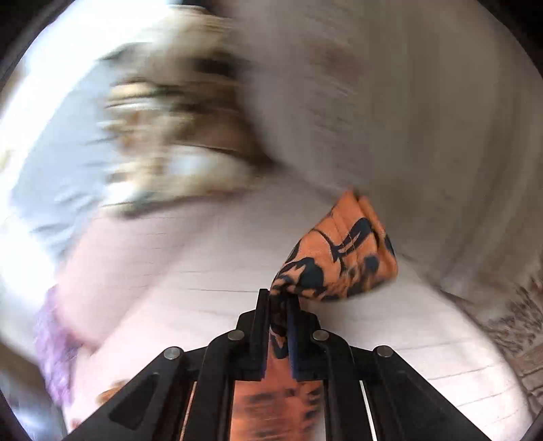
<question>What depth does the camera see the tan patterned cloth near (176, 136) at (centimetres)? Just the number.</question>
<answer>36.5</answer>
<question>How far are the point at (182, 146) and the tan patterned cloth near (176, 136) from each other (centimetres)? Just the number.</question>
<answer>2.6</answer>
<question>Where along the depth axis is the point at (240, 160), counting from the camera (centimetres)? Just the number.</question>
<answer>42.2</answer>
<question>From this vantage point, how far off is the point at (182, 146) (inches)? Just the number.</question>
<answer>15.1</answer>
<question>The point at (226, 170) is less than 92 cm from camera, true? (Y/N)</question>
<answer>Y</answer>
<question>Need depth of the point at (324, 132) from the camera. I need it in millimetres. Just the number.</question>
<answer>237</answer>
